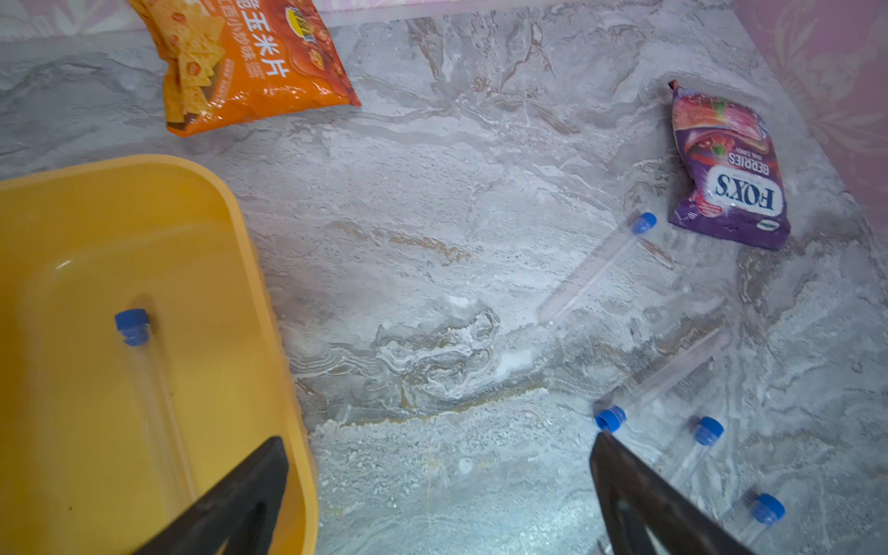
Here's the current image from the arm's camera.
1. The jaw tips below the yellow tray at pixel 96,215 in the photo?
Yes.
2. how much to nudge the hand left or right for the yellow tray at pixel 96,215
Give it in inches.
9 inches to the left.
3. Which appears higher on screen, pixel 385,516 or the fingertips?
The fingertips.
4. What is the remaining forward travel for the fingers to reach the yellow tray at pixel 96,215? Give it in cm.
Approximately 13 centimeters.
